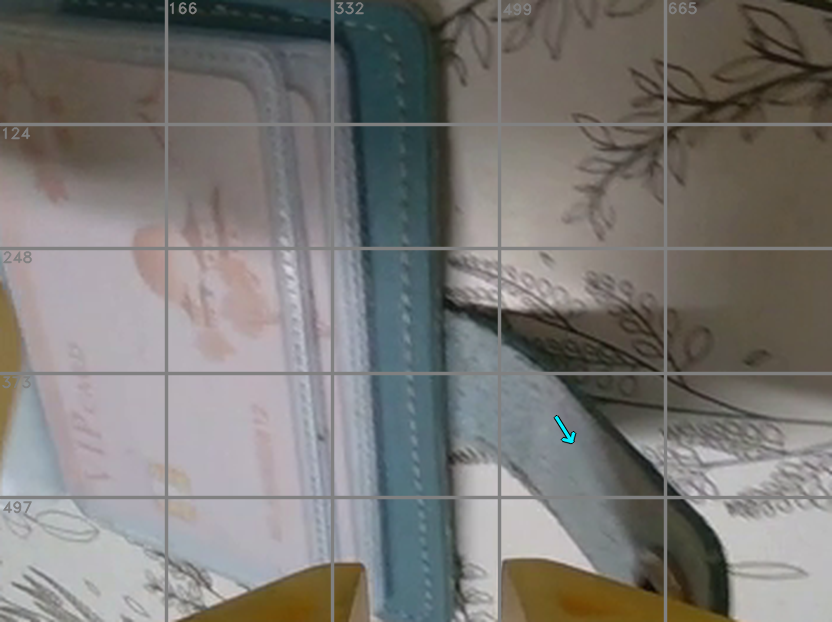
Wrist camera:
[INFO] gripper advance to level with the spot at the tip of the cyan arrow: 2.5 cm.
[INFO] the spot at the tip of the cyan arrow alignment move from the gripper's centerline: Right 1.7 cm, then up 0.1 cm.
